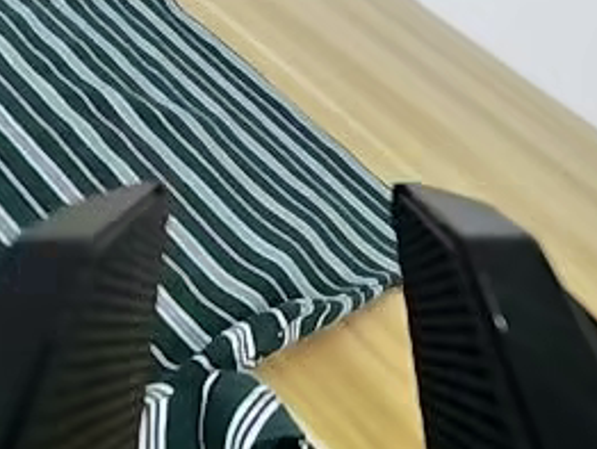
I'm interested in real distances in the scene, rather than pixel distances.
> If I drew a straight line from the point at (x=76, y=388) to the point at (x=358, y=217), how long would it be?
29.7 cm
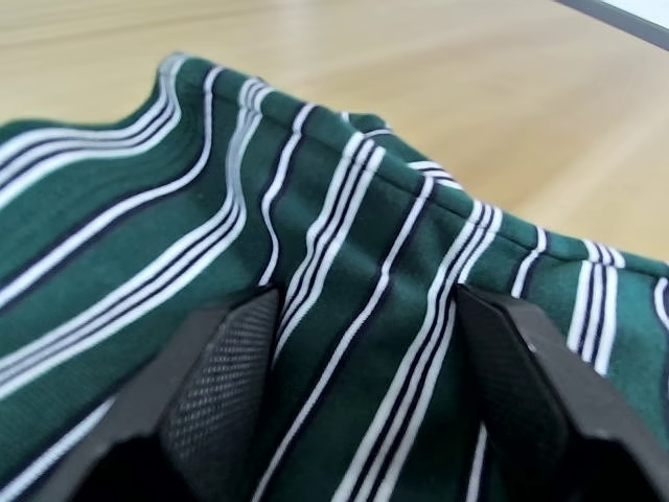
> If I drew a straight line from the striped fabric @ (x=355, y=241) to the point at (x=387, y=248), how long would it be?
1.0 cm
